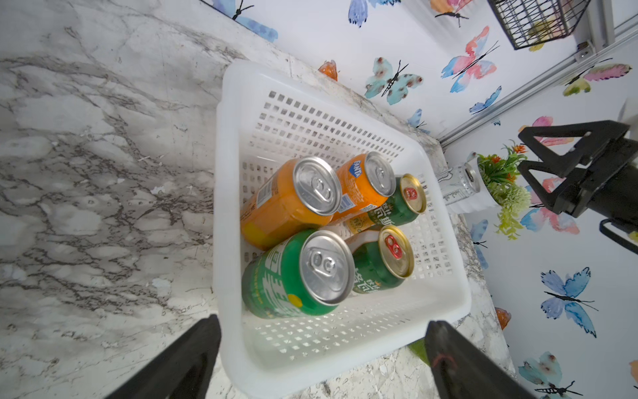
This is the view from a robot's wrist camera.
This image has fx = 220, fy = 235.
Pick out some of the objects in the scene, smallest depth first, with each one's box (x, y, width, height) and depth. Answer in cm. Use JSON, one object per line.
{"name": "green soda can", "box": [242, 229, 112, 90], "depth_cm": 16.5}
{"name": "green object", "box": [242, 229, 95, 90], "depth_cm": 17.6}
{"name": "orange soda can", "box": [240, 157, 102, 93], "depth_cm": 18.6}
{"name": "green soda can", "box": [348, 225, 66, 69], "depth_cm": 21.8}
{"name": "green object", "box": [353, 241, 52, 53], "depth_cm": 22.5}
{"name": "orange soda can", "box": [331, 152, 65, 72], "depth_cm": 24.7}
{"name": "white plastic basket", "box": [213, 61, 258, 337], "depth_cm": 26.6}
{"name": "green soda can", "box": [342, 174, 85, 60], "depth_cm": 28.7}
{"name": "green object", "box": [367, 191, 52, 35], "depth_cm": 28.9}
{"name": "potted plant", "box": [477, 140, 54, 100], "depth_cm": 51.7}
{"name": "green object", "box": [490, 185, 41, 55], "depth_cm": 51.8}
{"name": "green object", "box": [478, 140, 49, 49], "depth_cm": 52.9}

